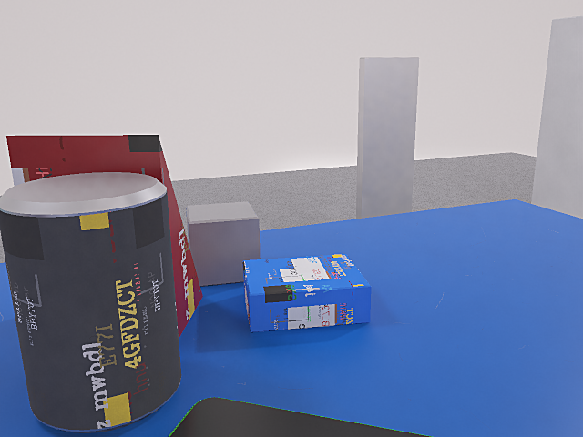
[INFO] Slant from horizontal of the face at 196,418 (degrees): 0
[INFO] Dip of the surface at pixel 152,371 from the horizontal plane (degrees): 90
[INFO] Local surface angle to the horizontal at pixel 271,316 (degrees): 90
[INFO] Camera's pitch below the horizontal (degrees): 16
